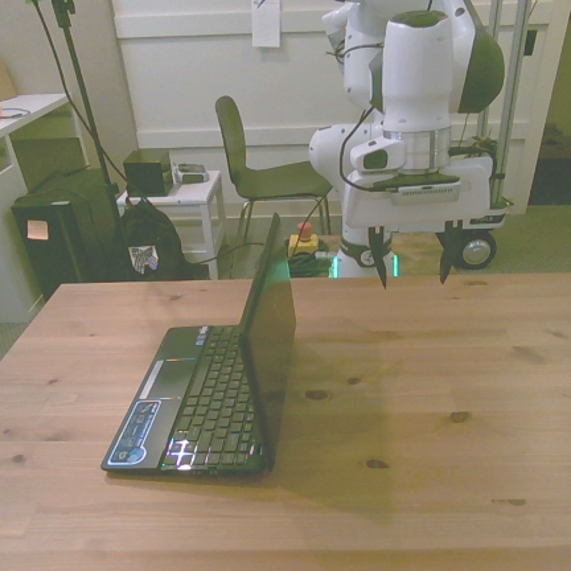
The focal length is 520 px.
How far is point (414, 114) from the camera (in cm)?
62.5
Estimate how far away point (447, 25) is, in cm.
59.5
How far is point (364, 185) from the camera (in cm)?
68.3
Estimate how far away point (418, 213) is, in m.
0.70
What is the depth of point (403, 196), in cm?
69.2
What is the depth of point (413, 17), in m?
0.59
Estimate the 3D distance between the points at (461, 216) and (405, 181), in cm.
9.6
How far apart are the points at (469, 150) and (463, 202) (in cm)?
6.7
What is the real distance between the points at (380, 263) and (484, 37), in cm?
32.1
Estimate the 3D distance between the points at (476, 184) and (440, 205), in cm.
5.2
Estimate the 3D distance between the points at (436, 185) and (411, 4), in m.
0.32
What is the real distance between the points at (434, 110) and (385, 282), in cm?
24.1
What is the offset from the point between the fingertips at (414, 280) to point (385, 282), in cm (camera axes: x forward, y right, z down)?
-1.1, -4.5, 0.3
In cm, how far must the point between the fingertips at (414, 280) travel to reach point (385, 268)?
5.3
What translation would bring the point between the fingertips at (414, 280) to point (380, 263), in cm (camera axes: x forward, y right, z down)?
-2.4, -5.5, -2.3
